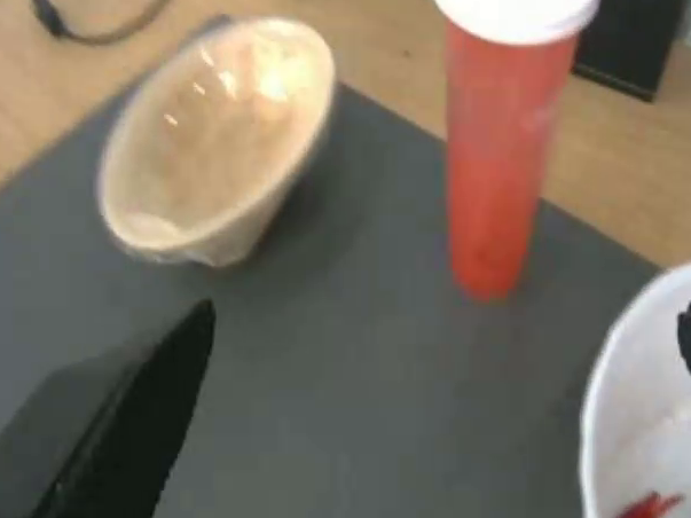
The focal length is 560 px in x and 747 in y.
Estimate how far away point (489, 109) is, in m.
0.306
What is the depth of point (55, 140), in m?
0.524
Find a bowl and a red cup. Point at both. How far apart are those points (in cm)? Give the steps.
Bowl: pixel (209, 148), depth ≈ 47.1 cm
Red cup: pixel (502, 85), depth ≈ 29.4 cm
Difference in the image plane ≈ 21.7 cm
Depth difference = 47.1 − 29.4 = 17.7 cm
Total distance = √(difference in the image plane² + depth difference²) = √(21.7² + 17.7²) = 28.0 cm
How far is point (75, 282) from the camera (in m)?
0.436
